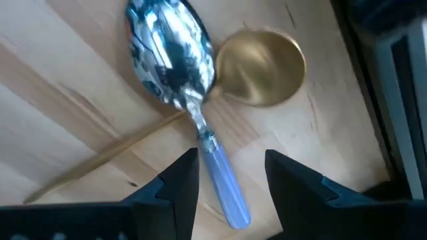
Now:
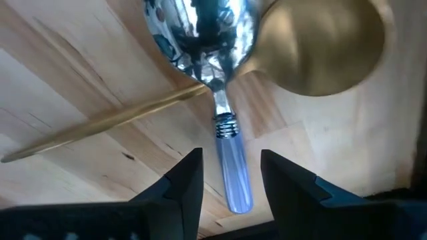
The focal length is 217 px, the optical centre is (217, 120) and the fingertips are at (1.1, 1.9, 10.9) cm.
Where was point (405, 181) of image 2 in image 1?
[384, 173]
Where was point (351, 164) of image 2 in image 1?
[329, 164]
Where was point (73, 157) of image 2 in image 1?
[84, 190]
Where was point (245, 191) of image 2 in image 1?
[240, 206]
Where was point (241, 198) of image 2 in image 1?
[238, 212]
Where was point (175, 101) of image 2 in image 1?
[164, 126]
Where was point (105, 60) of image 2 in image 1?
[108, 105]
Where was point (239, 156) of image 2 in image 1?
[226, 170]
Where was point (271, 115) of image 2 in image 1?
[245, 129]
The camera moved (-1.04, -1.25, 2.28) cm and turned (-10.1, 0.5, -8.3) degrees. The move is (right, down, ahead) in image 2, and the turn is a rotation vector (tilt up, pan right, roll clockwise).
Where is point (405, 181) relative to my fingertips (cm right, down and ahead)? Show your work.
Match in image 1: (384, 173)
Lens distortion: small
Without the rotation = (384, 173) rotated by (10.1, -0.5, 8.3) degrees = (369, 156)
Parallax in x = 369 - 405 = -36 px
Pixels from centre = 369 - 217 = 152 px
Depth = (focal length · move right - pixels from centre · move ahead) / parallax = (217 · (-1.04) - 152 · 2.28) / (-36) = (-225.68 - 346.56) / (-36) = -572.24 / (-36) = 15.9 cm
Right of the camera ≈ 14.0 cm
Down from the camera ≈ 4.5 cm
Offset = (right, down, depth) - fingertips = (14.0, 4.5, 15.9) - (1.1, 1.9, 10.9) = (12.9, 2.6, 5.0) cm
Between the fingers? no
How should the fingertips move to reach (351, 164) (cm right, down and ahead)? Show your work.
Match in image 1: (329, 164)
Lens distortion: small
Without the rotation = (329, 164) rotated by (10.1, -0.5, 8.3) degrees = (319, 140)
Parallax in x = 319 - 351 = -32 px
Pixels from centre = 319 - 217 = 102 px
Depth = (focal length · move right - pixels from centre · move ahead) / parallax = (217 · (-1.04) - 102 · 2.28) / (-32) = (-225.68 - 232.56) / (-32) = -458.24 / (-32) = 14.3 cm
Right of the camera = (x - centre x) · depth / focal length = (351 - 217) · 14.3 / 217 = 8.8 cm
Down from the camera = (y - centre y) · depth / focal length = (164 - 120) · 14.3 / 217 = 2.9 cm
Offset = (right, down, depth) - fingertips = (8.8, 2.9, 14.3) - (1.1, 1.9, 10.9) = (7.7, 1.0, 3.4) cm
Between the fingers? no
